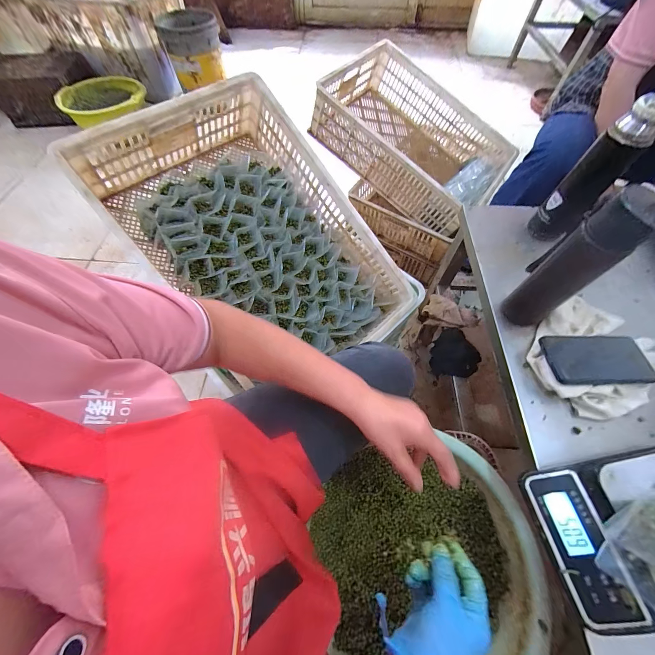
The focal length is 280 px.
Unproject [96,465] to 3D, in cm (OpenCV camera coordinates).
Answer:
(-14.9, 8.9, 18.1)

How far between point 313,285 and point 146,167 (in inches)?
18.12

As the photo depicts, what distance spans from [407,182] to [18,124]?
2.185 metres

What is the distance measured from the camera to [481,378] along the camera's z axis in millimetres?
904

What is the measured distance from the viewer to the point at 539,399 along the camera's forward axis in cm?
43.2

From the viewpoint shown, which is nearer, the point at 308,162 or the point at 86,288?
the point at 86,288

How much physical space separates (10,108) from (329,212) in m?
2.076

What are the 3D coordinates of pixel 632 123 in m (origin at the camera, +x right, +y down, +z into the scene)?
(0.452, -0.302, 0.416)

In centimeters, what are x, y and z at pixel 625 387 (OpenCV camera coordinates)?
(44.8, 9.1, 42.2)

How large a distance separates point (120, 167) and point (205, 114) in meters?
0.219

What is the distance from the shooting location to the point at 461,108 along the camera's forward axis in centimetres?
105.3

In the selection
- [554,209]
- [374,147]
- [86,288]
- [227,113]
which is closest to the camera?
[86,288]

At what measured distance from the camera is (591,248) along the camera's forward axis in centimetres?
36.4

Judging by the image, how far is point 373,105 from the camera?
119.3 centimetres

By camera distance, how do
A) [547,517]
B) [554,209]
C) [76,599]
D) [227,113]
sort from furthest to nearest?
[227,113] → [554,209] → [547,517] → [76,599]

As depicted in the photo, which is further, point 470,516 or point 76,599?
point 470,516

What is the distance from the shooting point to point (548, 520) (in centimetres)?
34.2

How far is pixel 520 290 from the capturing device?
0.469 m

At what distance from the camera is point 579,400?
1.366 ft

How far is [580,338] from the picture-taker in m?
0.451

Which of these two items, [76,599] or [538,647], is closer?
[76,599]

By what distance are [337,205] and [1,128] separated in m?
2.072

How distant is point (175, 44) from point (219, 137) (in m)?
1.221
